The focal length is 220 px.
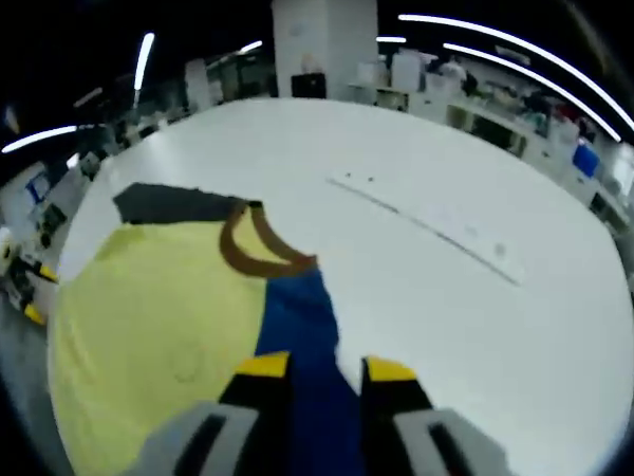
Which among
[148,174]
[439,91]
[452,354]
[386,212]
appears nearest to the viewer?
[452,354]

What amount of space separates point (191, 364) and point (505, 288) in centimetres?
29.6

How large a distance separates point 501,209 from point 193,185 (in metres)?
0.529

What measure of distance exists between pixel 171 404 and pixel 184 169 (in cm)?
47.5

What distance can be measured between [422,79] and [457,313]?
229.9 centimetres

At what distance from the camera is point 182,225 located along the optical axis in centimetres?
26.1

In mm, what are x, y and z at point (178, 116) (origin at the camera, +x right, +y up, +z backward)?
(-3306, 2954, -3955)

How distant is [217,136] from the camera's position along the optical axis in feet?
1.987

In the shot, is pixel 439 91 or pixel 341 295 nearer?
pixel 341 295

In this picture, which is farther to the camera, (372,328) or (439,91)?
(439,91)

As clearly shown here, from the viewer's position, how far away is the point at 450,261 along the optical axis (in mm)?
198

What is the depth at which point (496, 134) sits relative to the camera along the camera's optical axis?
6.228 feet

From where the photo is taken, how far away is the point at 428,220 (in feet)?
0.802

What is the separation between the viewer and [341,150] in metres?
0.410

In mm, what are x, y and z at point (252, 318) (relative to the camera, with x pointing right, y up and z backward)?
(-52, -63, -162)

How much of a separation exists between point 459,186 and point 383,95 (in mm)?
2868

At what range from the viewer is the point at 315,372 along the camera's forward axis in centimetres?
13.0

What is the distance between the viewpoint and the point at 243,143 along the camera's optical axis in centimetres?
50.5

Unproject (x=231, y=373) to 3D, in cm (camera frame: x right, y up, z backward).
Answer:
(-6.0, -9.3, -12.5)

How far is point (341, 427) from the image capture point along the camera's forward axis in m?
0.101

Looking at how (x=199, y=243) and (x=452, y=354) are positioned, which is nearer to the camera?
(x=452, y=354)

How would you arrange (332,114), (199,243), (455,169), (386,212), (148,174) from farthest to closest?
(332,114)
(148,174)
(455,169)
(386,212)
(199,243)

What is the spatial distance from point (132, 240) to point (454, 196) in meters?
0.484
